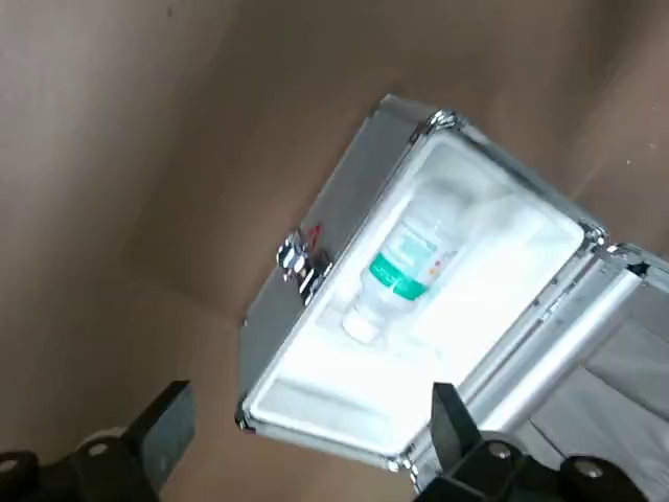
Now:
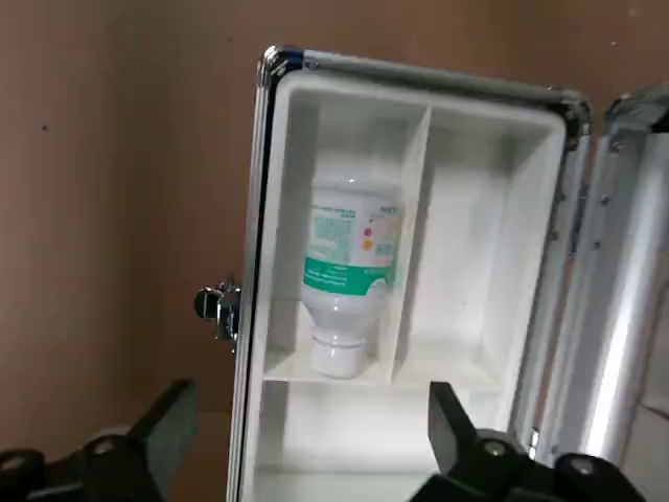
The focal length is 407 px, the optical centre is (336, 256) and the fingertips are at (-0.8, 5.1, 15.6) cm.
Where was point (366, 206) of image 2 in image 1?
[444, 246]
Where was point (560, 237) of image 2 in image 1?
[539, 306]
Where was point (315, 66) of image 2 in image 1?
[464, 134]
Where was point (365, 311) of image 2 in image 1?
[402, 309]
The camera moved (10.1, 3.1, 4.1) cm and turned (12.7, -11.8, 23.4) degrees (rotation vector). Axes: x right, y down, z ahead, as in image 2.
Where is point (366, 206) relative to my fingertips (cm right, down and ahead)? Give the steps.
Same point in image 1: (444, 246)
Lens distortion: small
Corrected for the turn = (444, 246) rotated by (-12.7, 11.8, -23.4) degrees = (544, 273)
Disparity in x = 544 - 366 = 178 px
Pixels from centre = 544 - 336 = 208 px
Depth = (focal length * move right - pixels from centre * move ahead) / disparity = (407 * 10.1 - 208 * 4.1) / 178 = (4110.7 - 852.8) / 178 = 3257.9 / 178 = 18.3 cm
Right of the camera = (x - centre x) * depth / focal length = (366 - 336) * 18.3 / 407 = 1.3 cm
Down from the camera = (y - centre y) * depth / focal length = (206 - 256) * 18.3 / 407 = -2.2 cm
Offset = (right, down, depth) - fingertips = (1.3, -2.2, 18.3) - (-0.8, 5.1, 15.6) = (2.1, -7.3, 2.7) cm
Would closing now pinch that exact spot? no
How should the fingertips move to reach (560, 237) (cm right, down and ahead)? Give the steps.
Same point in image 1: (539, 306)
Lens distortion: small
Corrected for the turn = (539, 306) rotated by (-12.7, 11.8, -23.4) degrees = (689, 292)
Disparity in x = 689 - 560 = 129 px
Pixels from centre = 689 - 336 = 353 px
Depth = (focal length * move right - pixels from centre * move ahead) / disparity = (407 * 10.1 - 353 * 4.1) / 129 = (4110.7 - 1447.3) / 129 = 2663.4 / 129 = 20.6 cm
Right of the camera ≈ 11.5 cm
Down from the camera ≈ -1.0 cm
Offset = (right, down, depth) - fingertips = (11.5, -1.0, 20.6) - (-0.8, 5.1, 15.6) = (12.3, -6.1, 5.0) cm
Would closing now pinch that exact spot? no
